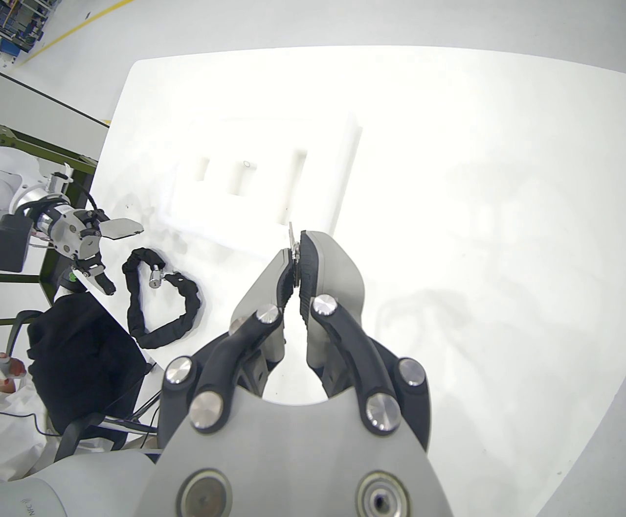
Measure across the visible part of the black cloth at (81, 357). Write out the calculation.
Physical size ≈ 34.3 cm
Edge pixels: (55, 301), (109, 415)
Size in the image = √((109 − 55)² + (415 − 301)²) = 126 px
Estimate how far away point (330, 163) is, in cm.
27.5
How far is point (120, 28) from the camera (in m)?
2.21
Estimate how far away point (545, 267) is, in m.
0.21
